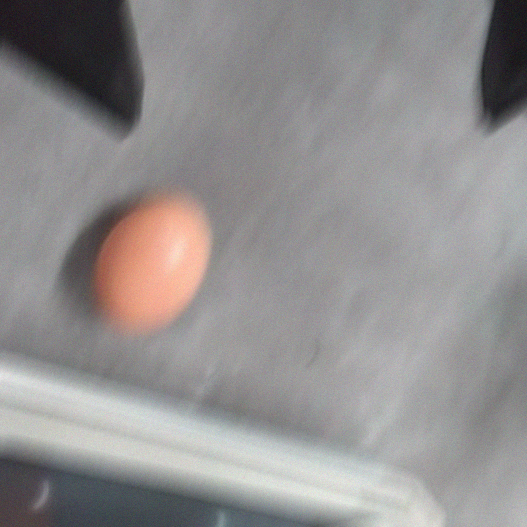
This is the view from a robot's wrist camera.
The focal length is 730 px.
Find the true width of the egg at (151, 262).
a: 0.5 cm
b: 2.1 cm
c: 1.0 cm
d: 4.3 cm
d
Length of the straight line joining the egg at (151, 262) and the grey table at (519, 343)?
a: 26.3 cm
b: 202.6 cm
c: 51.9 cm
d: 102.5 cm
a
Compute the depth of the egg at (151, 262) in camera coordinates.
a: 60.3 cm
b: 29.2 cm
b
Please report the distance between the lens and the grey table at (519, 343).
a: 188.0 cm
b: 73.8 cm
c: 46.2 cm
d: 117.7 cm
c
